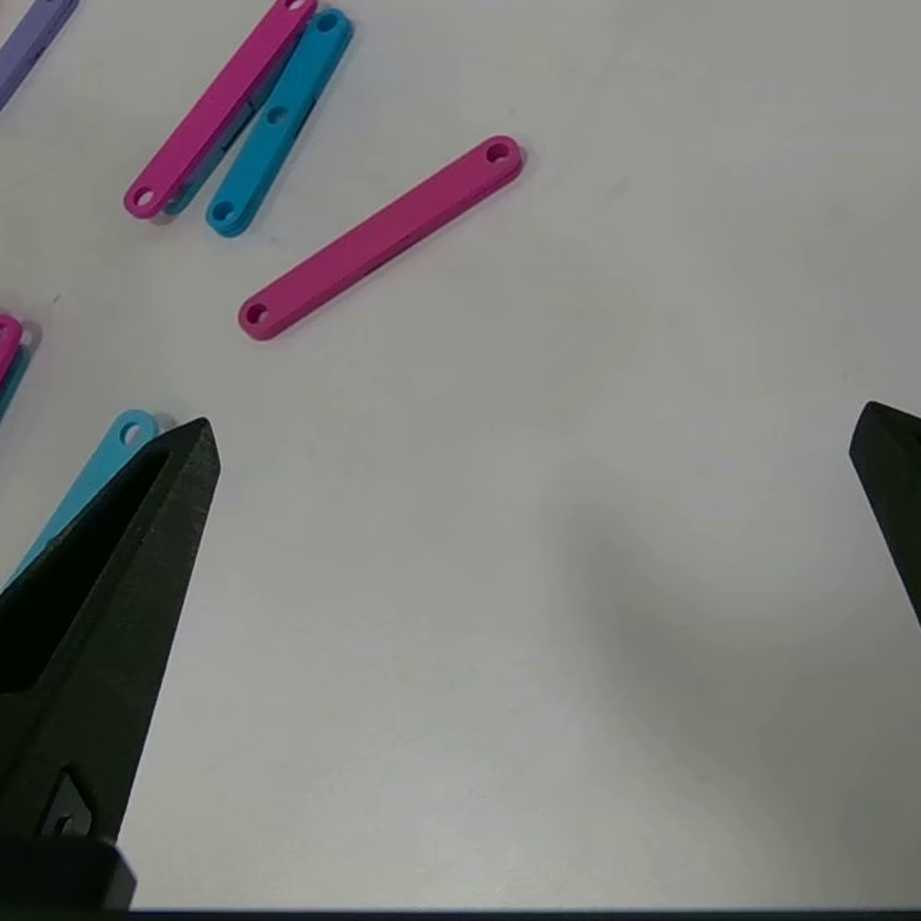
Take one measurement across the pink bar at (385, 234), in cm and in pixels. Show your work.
Real span ≈ 12.7 cm
Edges: (244, 329), (518, 146)
Span in the image = √((518 - 244)² + (329 - 146)²) = 329 px
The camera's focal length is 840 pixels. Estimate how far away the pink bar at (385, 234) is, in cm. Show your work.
Distance = focal length · real span / span in the image = 840 · 12.7 / 329 = 32.4 cm
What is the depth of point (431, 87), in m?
0.350
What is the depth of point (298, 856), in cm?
25.7
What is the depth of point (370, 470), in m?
0.297
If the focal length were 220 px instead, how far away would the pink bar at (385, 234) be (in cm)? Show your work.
Distance = focal length · real span / span in the image = 220 · 12.7 / 329 = 8.5 cm
